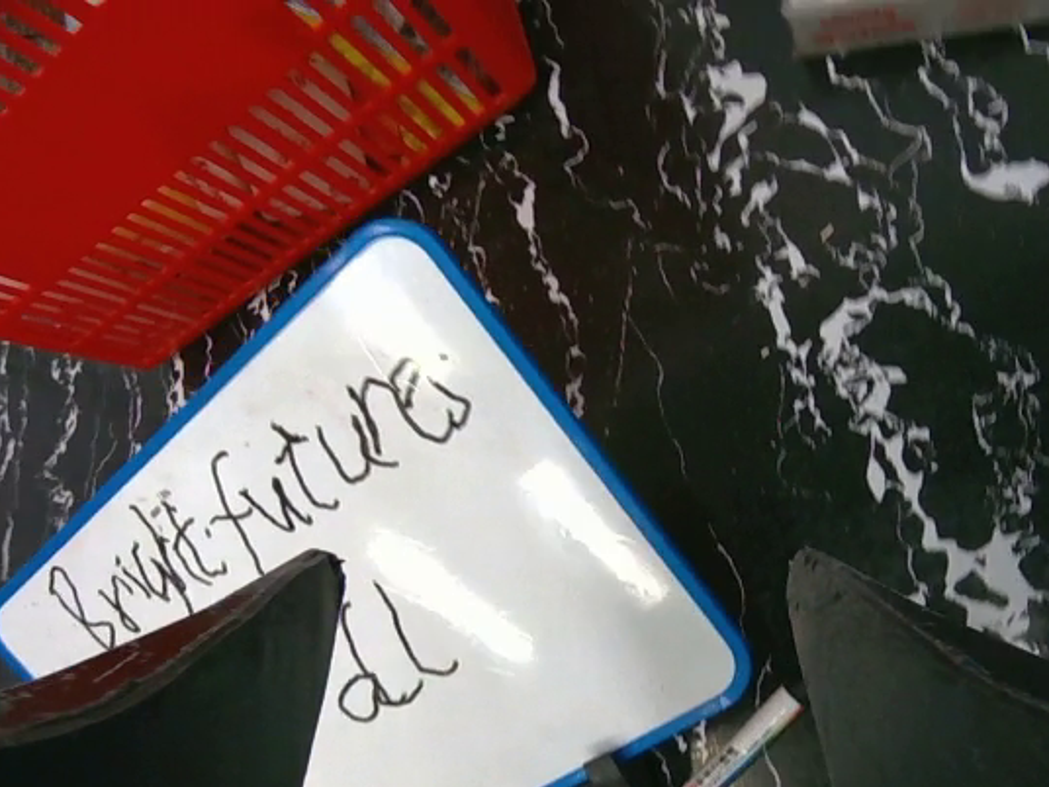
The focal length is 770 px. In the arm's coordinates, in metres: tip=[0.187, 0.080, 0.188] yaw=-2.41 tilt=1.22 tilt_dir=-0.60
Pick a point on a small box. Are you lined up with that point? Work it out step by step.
Small box: at (914, 28)
Where the gripper would land if lowered vertically: (825, 638)
Error right in the image: about 0.066 m
Error up in the image: about 0.247 m
Image right, in the arm's axes = (cos(yaw), sin(yaw)) = (cos(-2.41), sin(-2.41)) = (-0.744, -0.668)
Image up, in the arm's axes = (-sin(yaw), cos(yaw)) = (0.668, -0.744)
Move = error right * image right + error up * image up = 0.066 * (-0.744, -0.668) + 0.247 * (0.668, -0.744) = (0.116, -0.228) m
Goal = tip + move = (0.187, 0.080) + (0.116, -0.228) = (0.303, -0.148) m
Length of the move = sqrt(0.116^2 + (-0.228)^2) = 0.256 m
Lined up (within 0.02 m)? 0.256 >= 0.02, so no
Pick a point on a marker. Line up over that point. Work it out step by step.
Marker: at (779, 709)
Where the gripper would land if lowered vertically: (825, 638)
Error right in the image: about -0.016 m
Error up in the image: about -0.026 m
Image right, in the arm's axes = (cos(yaw), sin(yaw)) = (cos(-2.41), sin(-2.41)) = (-0.744, -0.668)
Image up, in the arm's axes = (-sin(yaw), cos(yaw)) = (0.668, -0.744)
Move = error right * image right + error up * image up = -0.016 * (-0.744, -0.668) + (-0.026) * (0.668, -0.744) = (-0.005, 0.030) m
Goal = tip + move = (0.187, 0.080) + (-0.005, 0.030) = (0.182, 0.110) m
Length of the move = sqrt((-0.005)^2 + 0.030^2) = 0.030 m
Lined up to begin with (within 0.02 m)? 0.030 >= 0.02, so no
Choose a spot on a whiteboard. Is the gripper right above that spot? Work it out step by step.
Whiteboard: at (527, 635)
Where the gripper would land if lowered vertically: (825, 638)
Error right in the image: about -0.093 m
Error up in the image: about 0.001 m
Image right, in the arm's axes = (cos(yaw), sin(yaw)) = (cos(-2.41), sin(-2.41)) = (-0.744, -0.668)
Image up, in the arm's axes = (-sin(yaw), cos(yaw)) = (0.668, -0.744)
Move = error right * image right + error up * image up = -0.093 * (-0.744, -0.668) + 0.001 * (0.668, -0.744) = (0.070, 0.061) m
Goal = tip + move = (0.187, 0.080) + (0.070, 0.061) = (0.257, 0.141) m
Length of the move = sqrt(0.070^2 + 0.061^2) = 0.093 m
Lined up (within 0.02 m)? 0.093 >= 0.02, so no
